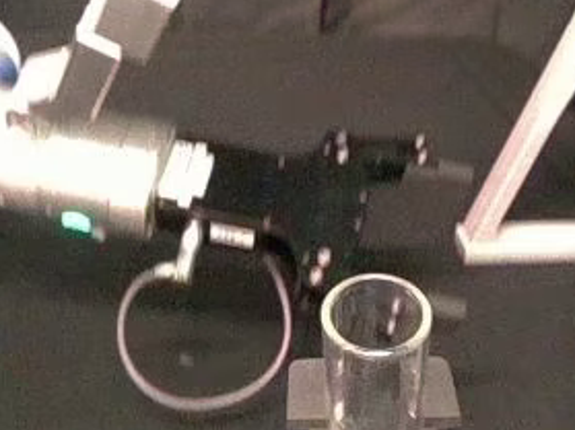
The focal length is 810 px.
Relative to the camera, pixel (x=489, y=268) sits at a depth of 0.53 m.
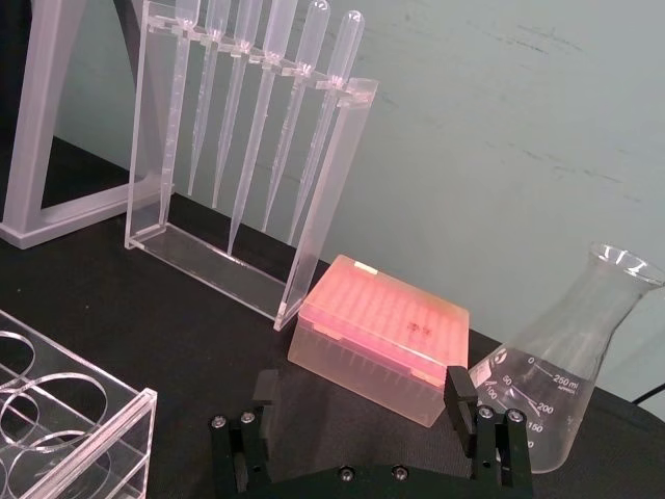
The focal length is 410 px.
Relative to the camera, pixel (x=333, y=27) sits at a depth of 0.59 m.
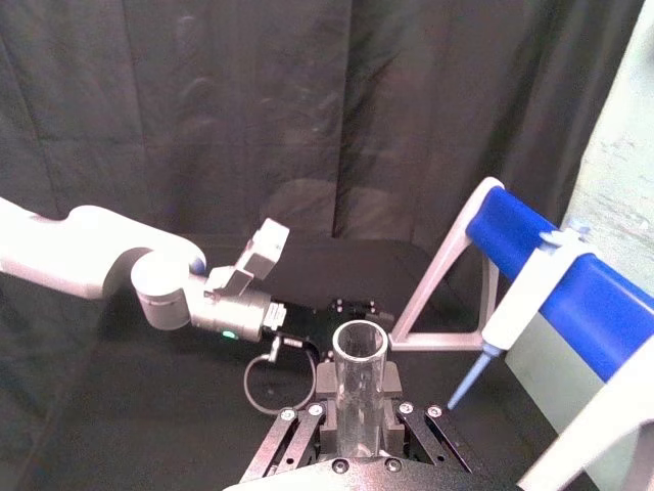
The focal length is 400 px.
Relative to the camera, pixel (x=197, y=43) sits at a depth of 0.69 m.
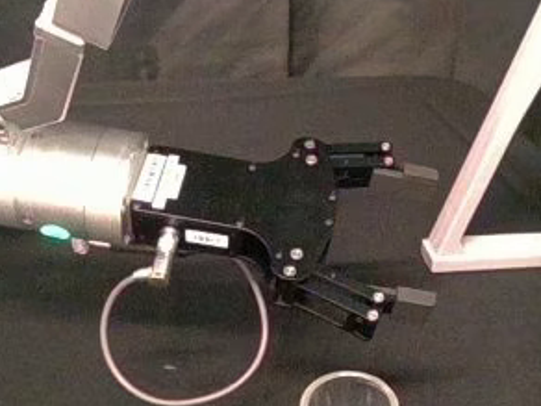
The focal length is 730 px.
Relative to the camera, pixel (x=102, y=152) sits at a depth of 0.34 m.
